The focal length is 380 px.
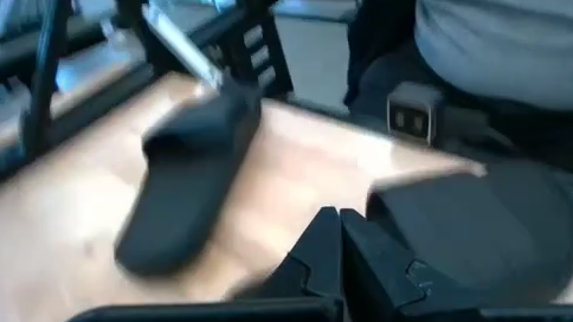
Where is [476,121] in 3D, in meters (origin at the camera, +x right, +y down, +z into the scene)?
(0.164, -0.034, 0.322)

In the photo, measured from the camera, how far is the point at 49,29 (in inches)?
17.45

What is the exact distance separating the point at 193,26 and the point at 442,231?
0.648 metres

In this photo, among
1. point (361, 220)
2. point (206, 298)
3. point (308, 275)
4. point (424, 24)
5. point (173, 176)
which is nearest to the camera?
point (308, 275)

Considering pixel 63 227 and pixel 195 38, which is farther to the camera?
pixel 195 38

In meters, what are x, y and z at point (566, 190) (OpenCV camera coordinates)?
(0.198, 0.021, 0.260)

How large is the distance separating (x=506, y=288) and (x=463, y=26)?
1.424 feet

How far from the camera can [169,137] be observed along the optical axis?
1.328ft

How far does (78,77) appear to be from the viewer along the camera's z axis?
683 mm

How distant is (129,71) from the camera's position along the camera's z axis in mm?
650

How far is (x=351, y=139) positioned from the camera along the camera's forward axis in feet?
1.320

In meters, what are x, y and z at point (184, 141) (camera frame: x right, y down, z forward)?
(-0.107, -0.021, 0.406)

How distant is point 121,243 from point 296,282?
11.92 inches

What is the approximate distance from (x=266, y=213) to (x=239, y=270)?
6.0cm

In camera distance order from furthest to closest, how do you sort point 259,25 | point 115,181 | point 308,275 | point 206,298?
point 259,25, point 115,181, point 206,298, point 308,275

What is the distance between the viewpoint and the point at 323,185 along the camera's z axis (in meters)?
0.363

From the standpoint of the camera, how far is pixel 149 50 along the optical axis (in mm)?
609

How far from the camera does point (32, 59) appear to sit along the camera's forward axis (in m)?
0.724

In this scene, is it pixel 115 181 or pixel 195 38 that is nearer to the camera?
pixel 115 181

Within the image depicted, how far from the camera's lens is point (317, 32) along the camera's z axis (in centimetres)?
279.1

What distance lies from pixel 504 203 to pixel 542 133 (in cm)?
37.4

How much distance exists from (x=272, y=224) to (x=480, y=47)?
40.1 centimetres

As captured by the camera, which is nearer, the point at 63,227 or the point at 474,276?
the point at 474,276
